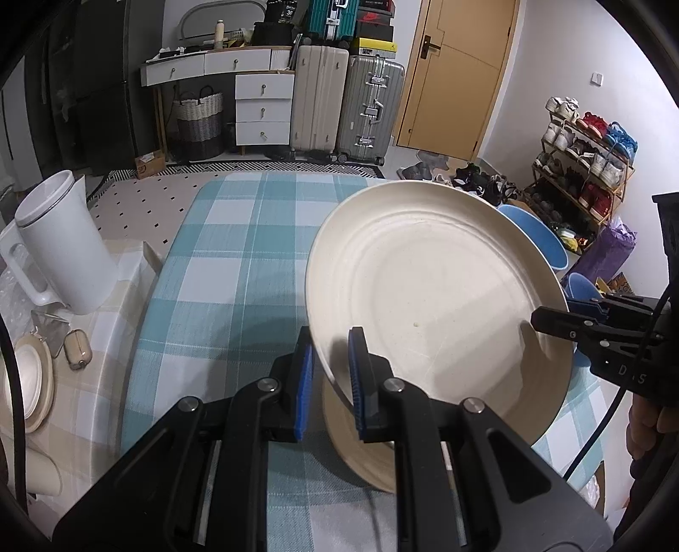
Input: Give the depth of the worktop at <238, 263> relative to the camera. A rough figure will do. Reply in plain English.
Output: Estimated at 432 mm.
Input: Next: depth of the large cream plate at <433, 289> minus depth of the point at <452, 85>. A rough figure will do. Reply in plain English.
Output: -1914 mm.
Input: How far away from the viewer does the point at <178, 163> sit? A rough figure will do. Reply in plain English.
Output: Looks like 1859 mm.
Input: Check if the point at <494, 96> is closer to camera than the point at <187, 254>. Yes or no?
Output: no
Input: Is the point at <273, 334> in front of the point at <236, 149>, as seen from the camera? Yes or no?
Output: yes
